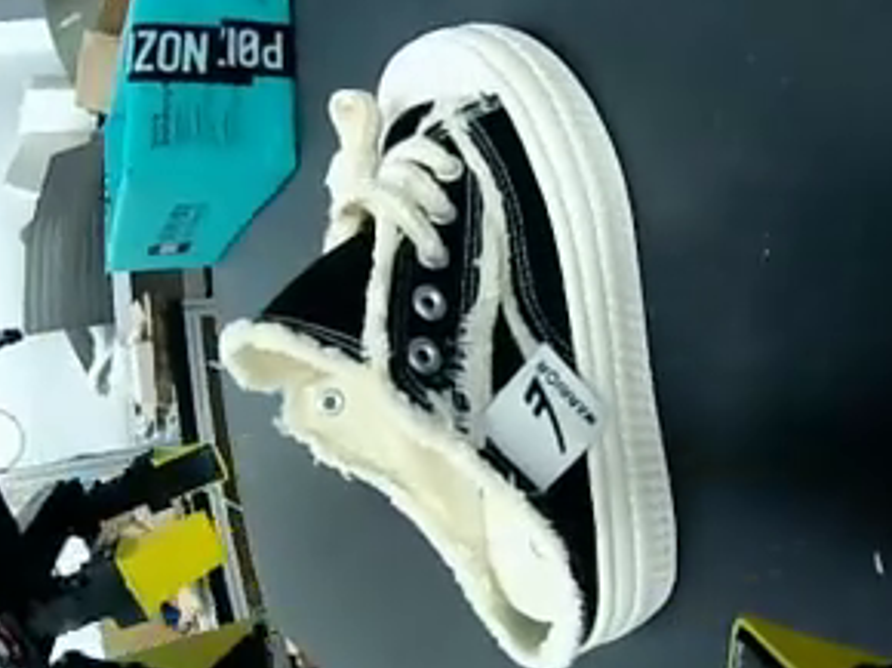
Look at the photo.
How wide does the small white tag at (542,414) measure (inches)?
1.5 inches wide.
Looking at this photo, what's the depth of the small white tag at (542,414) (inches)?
Around 8.2 inches.
